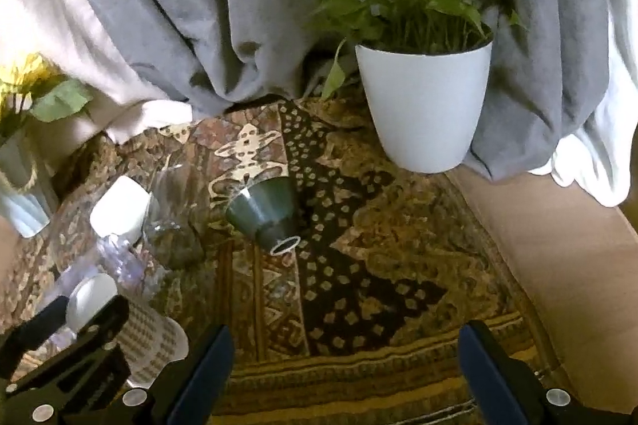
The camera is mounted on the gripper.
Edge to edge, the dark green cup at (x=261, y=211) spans 6.2 cm.
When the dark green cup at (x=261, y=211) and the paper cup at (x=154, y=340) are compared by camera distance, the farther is the dark green cup.
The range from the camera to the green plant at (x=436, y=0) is 23.0 cm.
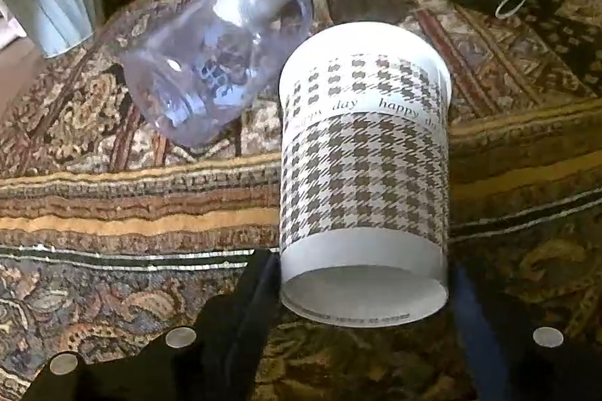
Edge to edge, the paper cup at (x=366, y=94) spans 5.3 cm.
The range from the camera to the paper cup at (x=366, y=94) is 13.3 cm.
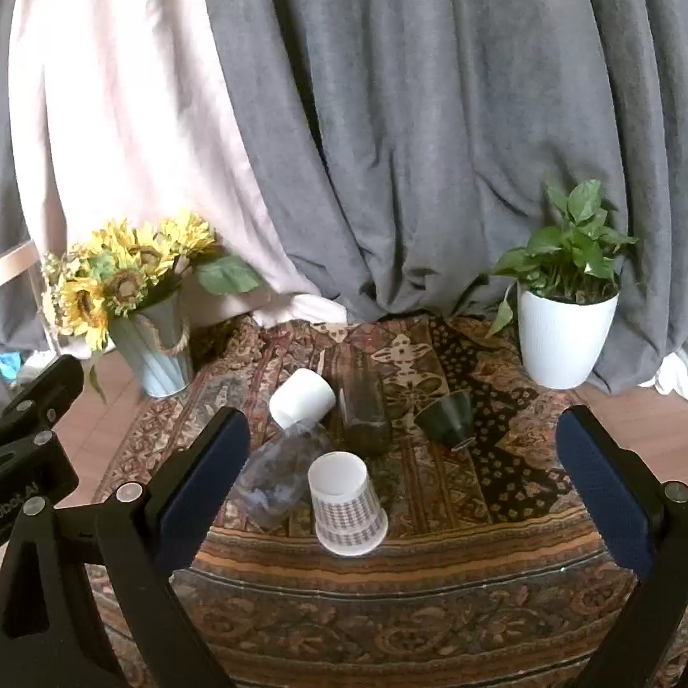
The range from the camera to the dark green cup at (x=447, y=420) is 42.5 cm.
